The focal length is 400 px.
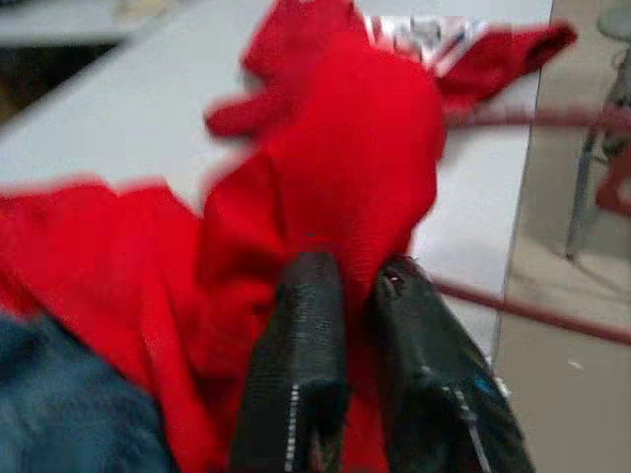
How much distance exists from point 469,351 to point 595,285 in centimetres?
115.1

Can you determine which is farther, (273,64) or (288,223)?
(273,64)

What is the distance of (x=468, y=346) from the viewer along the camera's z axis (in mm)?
64

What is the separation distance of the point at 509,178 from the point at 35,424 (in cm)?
35.2

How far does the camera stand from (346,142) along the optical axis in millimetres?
103

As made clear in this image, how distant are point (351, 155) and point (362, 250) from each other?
3.1 cm

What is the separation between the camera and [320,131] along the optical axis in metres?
0.111

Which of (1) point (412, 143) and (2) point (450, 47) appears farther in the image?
(2) point (450, 47)

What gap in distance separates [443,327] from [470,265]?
23.6 cm

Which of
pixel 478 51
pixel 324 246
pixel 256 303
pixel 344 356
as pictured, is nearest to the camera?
pixel 344 356

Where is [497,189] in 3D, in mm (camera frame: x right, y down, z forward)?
(148, -38, 328)

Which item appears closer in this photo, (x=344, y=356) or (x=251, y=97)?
(x=344, y=356)

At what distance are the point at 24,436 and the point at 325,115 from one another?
194 mm

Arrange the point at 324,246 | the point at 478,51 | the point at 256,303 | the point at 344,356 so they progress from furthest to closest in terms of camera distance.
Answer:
1. the point at 478,51
2. the point at 256,303
3. the point at 324,246
4. the point at 344,356

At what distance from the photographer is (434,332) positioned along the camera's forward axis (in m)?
0.065

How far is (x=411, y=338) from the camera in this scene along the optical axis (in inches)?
2.49

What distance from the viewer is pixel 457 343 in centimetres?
6.4

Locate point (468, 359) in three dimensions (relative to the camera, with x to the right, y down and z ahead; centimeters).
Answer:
(2.4, 1.9, 6.2)

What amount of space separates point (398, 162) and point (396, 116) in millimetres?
15

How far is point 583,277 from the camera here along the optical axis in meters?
1.013

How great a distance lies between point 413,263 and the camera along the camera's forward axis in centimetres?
7.9

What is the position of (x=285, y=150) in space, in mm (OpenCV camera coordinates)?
(-9, -25, 117)

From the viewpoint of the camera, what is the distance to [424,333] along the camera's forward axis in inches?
2.52
